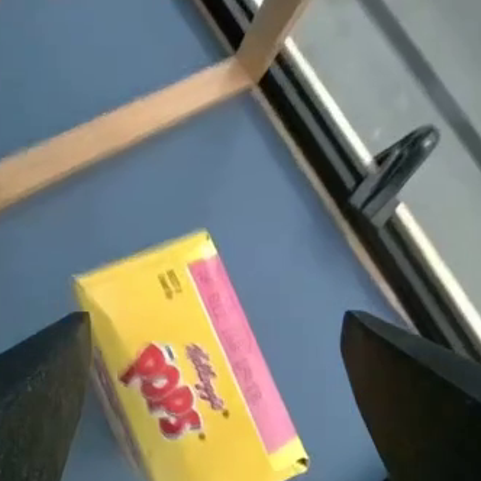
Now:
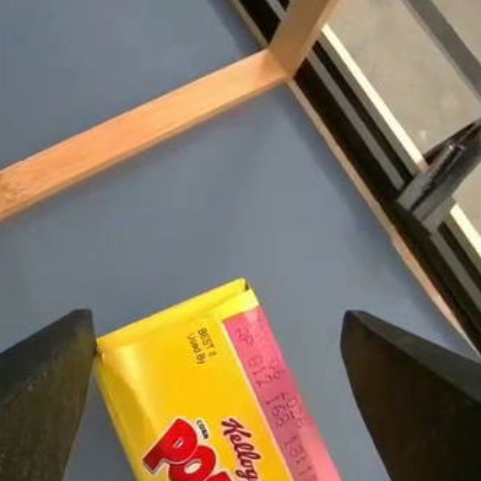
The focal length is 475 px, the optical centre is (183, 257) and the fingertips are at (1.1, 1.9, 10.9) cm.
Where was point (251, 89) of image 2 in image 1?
[218, 95]
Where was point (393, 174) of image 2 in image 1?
[346, 176]
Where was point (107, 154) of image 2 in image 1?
[85, 155]
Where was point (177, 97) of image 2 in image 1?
[150, 103]
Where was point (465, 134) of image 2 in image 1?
[409, 140]
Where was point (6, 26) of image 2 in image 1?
out of view
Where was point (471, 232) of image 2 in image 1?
[414, 229]
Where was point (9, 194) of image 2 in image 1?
out of view
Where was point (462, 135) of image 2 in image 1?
[407, 141]
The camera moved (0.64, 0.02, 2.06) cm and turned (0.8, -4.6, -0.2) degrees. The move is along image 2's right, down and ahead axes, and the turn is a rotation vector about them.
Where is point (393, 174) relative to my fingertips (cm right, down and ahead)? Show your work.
In image 1: (346, 176)
Lens distortion: small
Without the rotation = (346, 176) rotated by (-0.8, 4.6, 0.2) degrees = (390, 181)
Parallax in y = 181 - 174 = 7 px, too small to triangulate
Depth by eye ≈ 25.7 cm
Right of the camera = (x - centre x) · depth / focal length = (393 - 183) · 25.7 / 475 = 11.4 cm
Down from the camera = (y - centre y) · depth / focal length = (174 - 257) · 25.7 / 475 = -4.5 cm
From the fingertips = (right, down, depth) - fingertips = (11.4, -4.5, 25.7) - (1.1, 1.9, 10.9) = (10.3, -6.4, 14.8) cm
Between the fingers? no
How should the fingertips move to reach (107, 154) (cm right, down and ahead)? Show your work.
In image 1: (85, 155)
Lens distortion: small
Without the rotation = (85, 155) rotated by (-0.8, 4.6, 0.2) degrees = (125, 163)
Parallax in x = 125 - 107 = 18 px
Pixels from centre = 125 - 183 = -58 px
Depth = (focal length · move right - pixels from centre · move ahead) / parallax = (475 · 0.64 - (-58) · 2.06) / 18 = (304 - (-119.48)) / 18 = 423.48 / 18 = 23.5 cm
Right of the camera = (x - centre x) · depth / focal length = (107 - 183) · 23.5 / 475 = -3.8 cm
Down from the camera = (y - centre y) · depth / focal length = (154 - 257) · 23.5 / 475 = -5.1 cm
From the fingertips = (right, down, depth) - fingertips = (-3.8, -5.1, 23.5) - (1.1, 1.9, 10.9) = (-4.9, -7.0, 12.6) cm
Between the fingers? no
